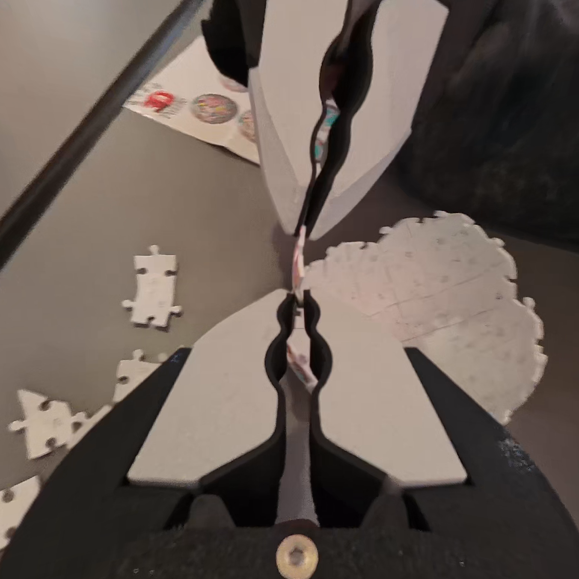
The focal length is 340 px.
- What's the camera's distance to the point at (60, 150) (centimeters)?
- roughly 30.6 cm
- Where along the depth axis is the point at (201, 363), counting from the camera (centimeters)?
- roughly 8.9 cm
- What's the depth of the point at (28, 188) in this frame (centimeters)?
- roughly 28.3 cm
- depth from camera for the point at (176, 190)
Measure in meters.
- roughly 0.305 m
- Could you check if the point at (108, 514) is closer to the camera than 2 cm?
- no
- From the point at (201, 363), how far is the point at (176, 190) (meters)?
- roughly 0.249 m
